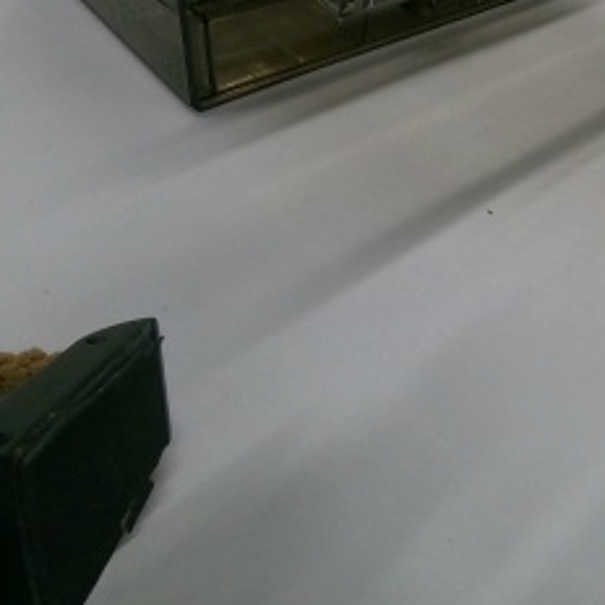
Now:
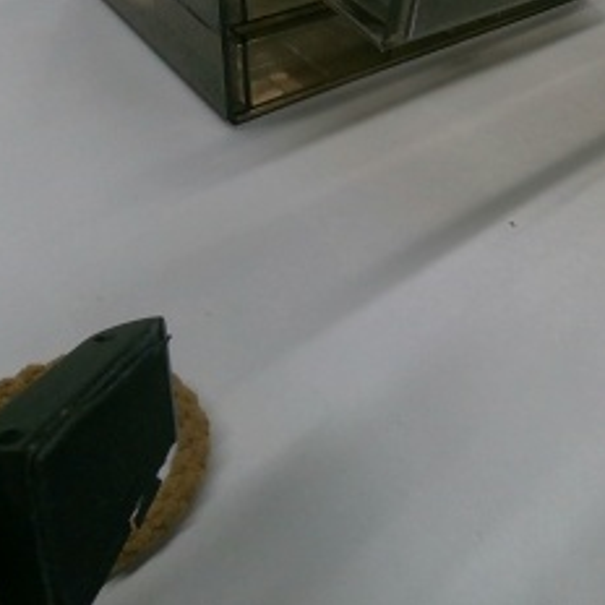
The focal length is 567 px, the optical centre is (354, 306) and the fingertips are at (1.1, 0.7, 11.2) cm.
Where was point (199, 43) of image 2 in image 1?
[159, 23]
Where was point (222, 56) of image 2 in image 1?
[182, 36]
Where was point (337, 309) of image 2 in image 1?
[305, 301]
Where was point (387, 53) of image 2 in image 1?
[363, 38]
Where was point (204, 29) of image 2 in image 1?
[163, 9]
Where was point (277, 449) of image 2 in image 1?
[240, 450]
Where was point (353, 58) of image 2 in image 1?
[326, 43]
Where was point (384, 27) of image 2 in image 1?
out of view
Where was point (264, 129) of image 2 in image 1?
[230, 115]
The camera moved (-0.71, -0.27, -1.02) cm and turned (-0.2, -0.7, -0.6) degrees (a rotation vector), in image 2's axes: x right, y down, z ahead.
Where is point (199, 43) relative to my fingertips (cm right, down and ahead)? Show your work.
Match in image 1: (159, 23)
Lens distortion: small
Without the rotation = (159, 23) rotated by (0.2, 0.7, 0.6) degrees = (169, 20)
Shift in x = 169 − 199 = -30 px
Pixels from centre = 169 − 354 = -185 px
Depth = (focal length × move right − pixels from centre × move ahead) / shift = (567 × (-0.71) − (-185) × (-1.02)) / (-30) = (-402.57 − 188.7) / (-30) = -591.27 / (-30) = 19.7 cm
Right of the camera = (x − centre x) × depth / focal length = (199 − 354) × 19.7 / 567 = -5.4 cm
Down from the camera = (y − centre y) × depth / focal length = (43 − 306) × 19.7 / 567 = -9.1 cm
From the fingertips = (right, down, depth) − fingertips = (-5.4, -9.1, 19.7) − (1.1, 0.7, 11.2) = (-6.5, -9.8, 8.5) cm
Would the fingertips close on that exact spot? no
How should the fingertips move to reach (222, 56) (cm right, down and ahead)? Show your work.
Match in image 1: (182, 36)
Lens distortion: small
Without the rotation = (182, 36) rotated by (0.2, 0.7, 0.6) degrees = (192, 33)
Shift in x = 192 − 222 = -30 px
Pixels from centre = 192 − 354 = -162 px
Depth = (focal length × move right − pixels from centre × move ahead) / shift = (567 × (-0.71) − (-162) × (-1.02)) / (-30) = (-402.57 − 165.24) / (-30) = -567.81 / (-30) = 18.9 cm
Right of the camera = (x − centre x) × depth / focal length = (222 − 354) × 18.9 / 567 = -4.4 cm
Down from the camera = (y − centre y) × depth / focal length = (56 − 306) × 18.9 / 567 = -8.3 cm
From the fingertips = (right, down, depth) − fingertips = (-4.4, -8.3, 18.9) − (1.1, 0.7, 11.2) = (-5.5, -9.0, 7.7) cm
Would the fingertips close on that exact spot? no
